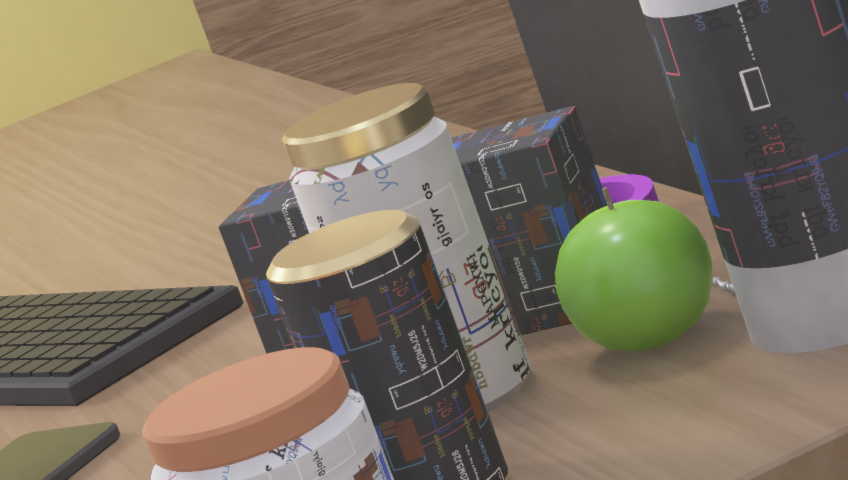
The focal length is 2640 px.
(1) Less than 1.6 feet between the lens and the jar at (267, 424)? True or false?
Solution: false
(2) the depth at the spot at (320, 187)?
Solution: It's roughly 3.8 feet from the lens.
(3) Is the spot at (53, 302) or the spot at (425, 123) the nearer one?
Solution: The spot at (425, 123) is closer to the camera.
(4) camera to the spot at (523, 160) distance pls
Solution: It's 4.1 feet away.
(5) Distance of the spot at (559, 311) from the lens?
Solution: The camera is 4.2 feet from the spot at (559, 311).
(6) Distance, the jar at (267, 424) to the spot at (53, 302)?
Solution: It comes to 2.2 feet.
